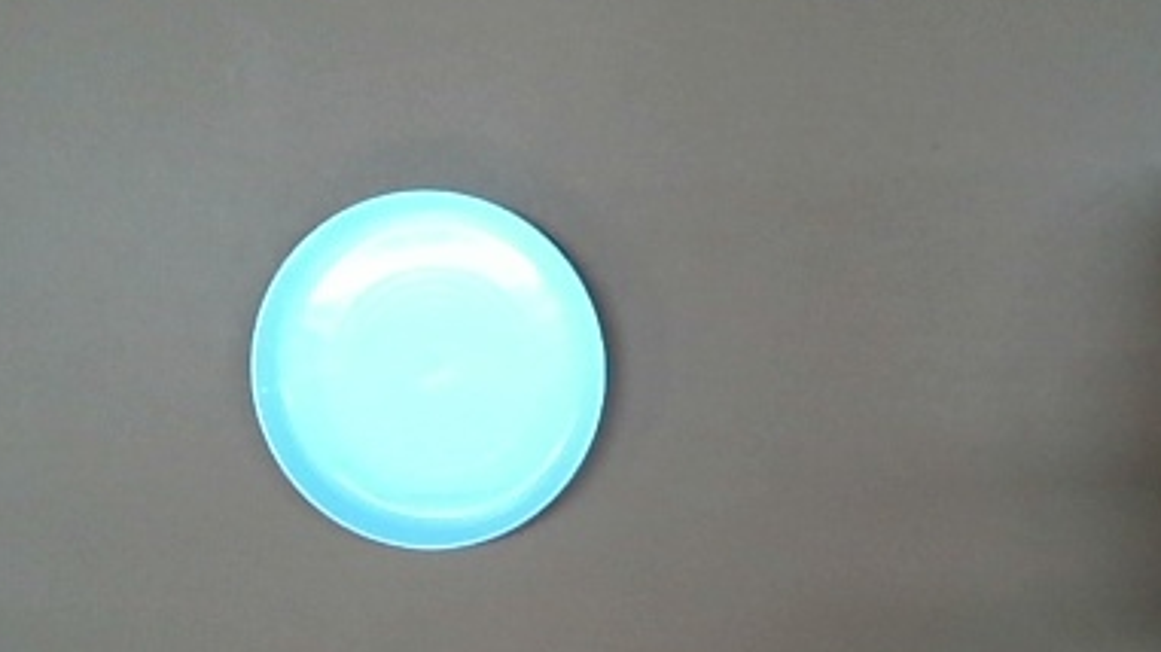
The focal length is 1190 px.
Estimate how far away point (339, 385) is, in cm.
62.6
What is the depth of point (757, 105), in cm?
60.8
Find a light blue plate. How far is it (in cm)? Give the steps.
Pixel: (428, 364)
Edge pixels: (251, 370), (604, 370)
Apparent size = 604 - 251 = 353 px
True size: about 18.6 cm
Depth = focal length * true size / apparent size = 1190 * 18.6 / 353 = 62.7 cm
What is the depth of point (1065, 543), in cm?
62.6
